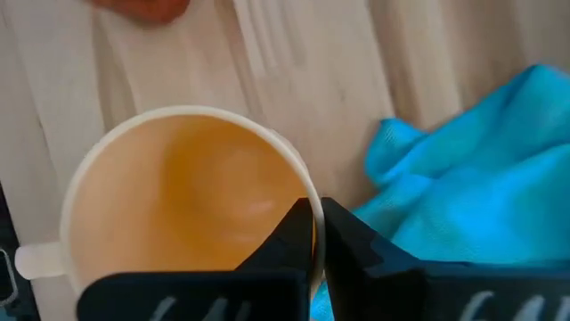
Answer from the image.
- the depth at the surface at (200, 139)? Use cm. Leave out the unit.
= 12
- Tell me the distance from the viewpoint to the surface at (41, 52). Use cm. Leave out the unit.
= 22
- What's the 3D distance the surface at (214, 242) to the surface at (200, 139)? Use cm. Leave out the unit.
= 5
